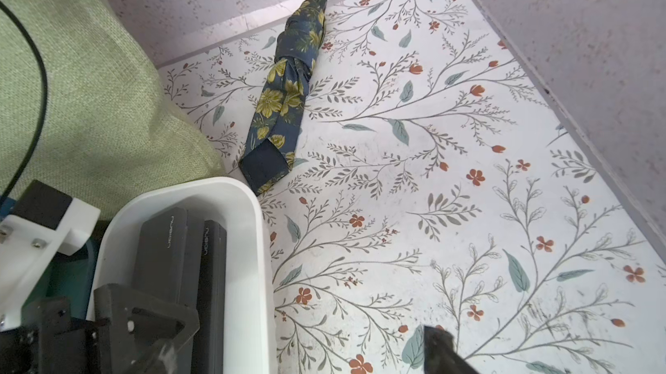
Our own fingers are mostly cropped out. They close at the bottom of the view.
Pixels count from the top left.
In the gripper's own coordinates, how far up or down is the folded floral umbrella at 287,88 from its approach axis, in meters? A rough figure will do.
The gripper should go 0.05 meters up.
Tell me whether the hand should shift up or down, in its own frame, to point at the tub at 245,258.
It's down.
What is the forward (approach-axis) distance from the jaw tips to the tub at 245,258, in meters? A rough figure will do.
0.18 meters.
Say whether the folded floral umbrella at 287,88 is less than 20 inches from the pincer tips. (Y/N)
Y
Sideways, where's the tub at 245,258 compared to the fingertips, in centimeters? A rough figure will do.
Just about 6 centimeters to the left.
